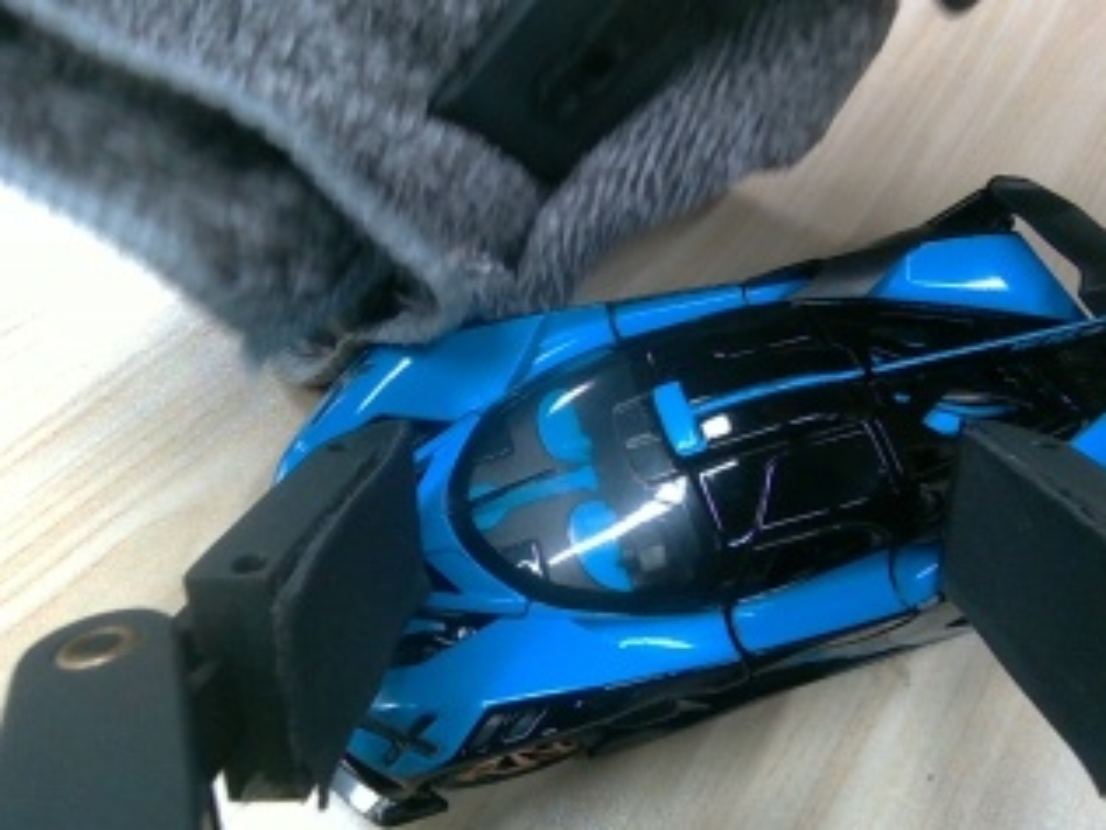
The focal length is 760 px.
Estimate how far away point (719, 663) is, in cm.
9.7
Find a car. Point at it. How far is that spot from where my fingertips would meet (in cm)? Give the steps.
Where the fingertips would meet: at (674, 471), depth: about 11.4 cm
Car: at (684, 446), depth: about 10.1 cm
Forward = object depth - fingertip depth = 10.1 - 11.4 = -1.3 cm
Right of the fingertips: about 0.0 cm
Down from the fingertips: about -0.4 cm
Straight-line distance = sqrt(forward^2 + right^2 + down^2) = sqrt((-1.3)^2 + 0.0^2 + (-0.4)^2) = 1.4 cm
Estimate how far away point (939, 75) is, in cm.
21.3
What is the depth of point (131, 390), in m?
0.14
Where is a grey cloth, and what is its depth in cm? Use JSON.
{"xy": [218, 127], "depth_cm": 10.1}
